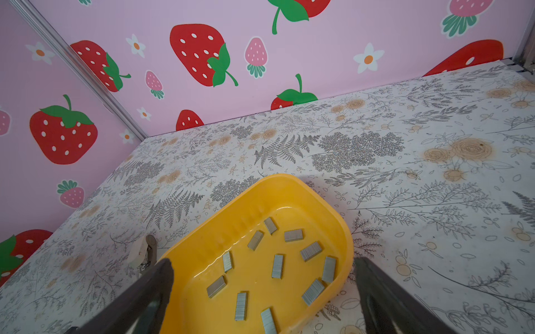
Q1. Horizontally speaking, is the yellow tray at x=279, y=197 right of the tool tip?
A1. Yes.

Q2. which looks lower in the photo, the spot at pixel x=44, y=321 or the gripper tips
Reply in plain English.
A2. The spot at pixel x=44, y=321 is lower in the photo.

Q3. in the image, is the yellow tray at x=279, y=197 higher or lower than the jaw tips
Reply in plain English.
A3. In the image, the yellow tray at x=279, y=197 appears higher than the jaw tips.

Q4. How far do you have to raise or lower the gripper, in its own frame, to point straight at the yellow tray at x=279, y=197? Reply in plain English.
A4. It's 10.0 centimeters down in the gripper's frame.

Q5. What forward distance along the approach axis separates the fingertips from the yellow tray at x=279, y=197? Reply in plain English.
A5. Roughly 18.8 centimeters ahead of the tips.

